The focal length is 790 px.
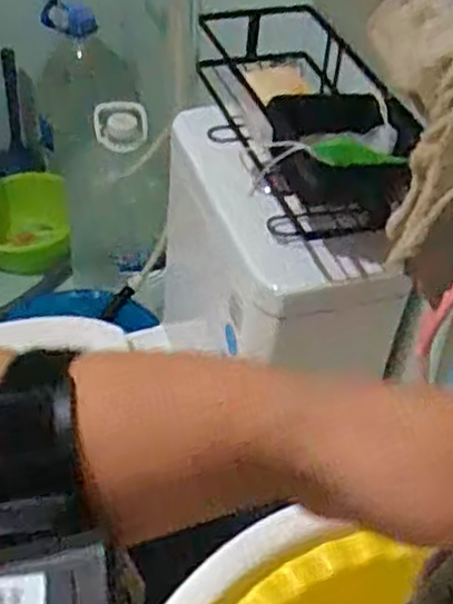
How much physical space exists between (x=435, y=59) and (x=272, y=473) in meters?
0.402

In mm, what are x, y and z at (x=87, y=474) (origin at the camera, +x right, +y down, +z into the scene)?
(-46, 56, 259)

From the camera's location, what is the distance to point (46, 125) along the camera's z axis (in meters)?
1.785

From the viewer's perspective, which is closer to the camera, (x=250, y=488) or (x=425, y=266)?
(x=250, y=488)

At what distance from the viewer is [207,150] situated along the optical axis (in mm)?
1038

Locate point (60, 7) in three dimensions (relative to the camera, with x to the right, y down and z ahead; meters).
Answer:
(-0.319, -0.567, 1.502)

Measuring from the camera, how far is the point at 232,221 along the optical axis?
3.804ft

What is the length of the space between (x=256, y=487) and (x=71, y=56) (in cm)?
153.4

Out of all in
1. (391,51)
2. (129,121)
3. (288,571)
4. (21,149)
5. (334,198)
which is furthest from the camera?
(21,149)

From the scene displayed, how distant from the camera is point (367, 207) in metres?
0.789

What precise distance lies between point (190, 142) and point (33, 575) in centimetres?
84.2

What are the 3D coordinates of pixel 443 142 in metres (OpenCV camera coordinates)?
(0.153, -0.113, 0.562)

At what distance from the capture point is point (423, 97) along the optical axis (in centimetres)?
57.1

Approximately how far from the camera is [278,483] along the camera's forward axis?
0.265m

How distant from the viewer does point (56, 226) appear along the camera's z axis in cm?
183.7

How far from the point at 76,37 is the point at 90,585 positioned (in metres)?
1.528

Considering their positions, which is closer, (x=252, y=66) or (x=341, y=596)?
(x=341, y=596)

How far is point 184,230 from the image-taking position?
4.019 ft

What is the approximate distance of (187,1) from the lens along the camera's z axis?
1382mm

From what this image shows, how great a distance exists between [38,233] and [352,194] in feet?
3.977

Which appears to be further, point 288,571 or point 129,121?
point 129,121

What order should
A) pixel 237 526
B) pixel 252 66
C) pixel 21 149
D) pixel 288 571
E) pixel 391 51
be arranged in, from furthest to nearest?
pixel 21 149 → pixel 252 66 → pixel 391 51 → pixel 237 526 → pixel 288 571

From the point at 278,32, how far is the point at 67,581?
2.918ft
